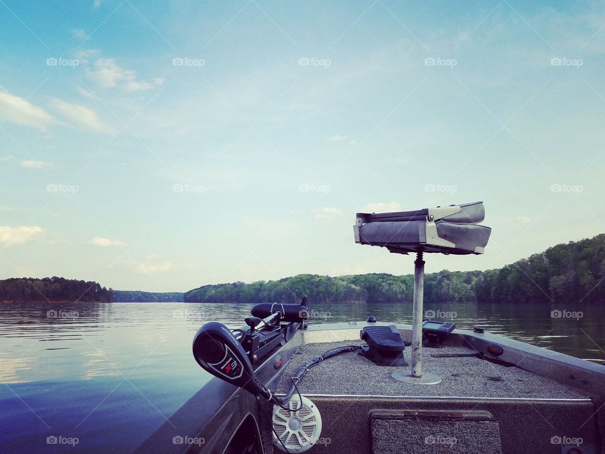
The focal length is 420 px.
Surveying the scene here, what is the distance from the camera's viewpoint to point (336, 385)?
252 centimetres

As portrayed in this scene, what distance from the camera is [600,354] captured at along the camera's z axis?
15.8 metres

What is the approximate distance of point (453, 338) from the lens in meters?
4.30

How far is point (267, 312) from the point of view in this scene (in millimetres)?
3609

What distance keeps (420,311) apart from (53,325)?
1556 inches

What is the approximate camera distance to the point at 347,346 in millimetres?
3803

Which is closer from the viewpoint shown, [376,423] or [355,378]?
[376,423]

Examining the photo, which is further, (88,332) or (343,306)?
(343,306)

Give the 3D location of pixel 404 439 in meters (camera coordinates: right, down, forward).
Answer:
(0.51, 1.07, 2.12)

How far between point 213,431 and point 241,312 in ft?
170

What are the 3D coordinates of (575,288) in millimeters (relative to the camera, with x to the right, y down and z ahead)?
(34149, 7698, 52906)

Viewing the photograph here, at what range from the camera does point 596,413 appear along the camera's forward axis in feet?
7.20

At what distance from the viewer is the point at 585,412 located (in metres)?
2.20

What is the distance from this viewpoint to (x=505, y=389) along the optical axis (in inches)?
96.0

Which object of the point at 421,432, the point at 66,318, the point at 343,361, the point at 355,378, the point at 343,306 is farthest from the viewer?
the point at 343,306

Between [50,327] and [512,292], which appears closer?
[50,327]

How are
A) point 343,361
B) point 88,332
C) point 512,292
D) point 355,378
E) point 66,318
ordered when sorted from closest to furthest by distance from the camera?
point 355,378 < point 343,361 < point 88,332 < point 66,318 < point 512,292

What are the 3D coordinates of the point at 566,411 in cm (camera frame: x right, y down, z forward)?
(137, 95, 219)

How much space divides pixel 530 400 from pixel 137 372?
52.0 feet

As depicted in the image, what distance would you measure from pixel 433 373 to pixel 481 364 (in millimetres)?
627

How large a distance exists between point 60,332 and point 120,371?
1694 cm

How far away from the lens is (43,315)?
49.6 meters

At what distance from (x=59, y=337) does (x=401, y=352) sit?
28312 millimetres
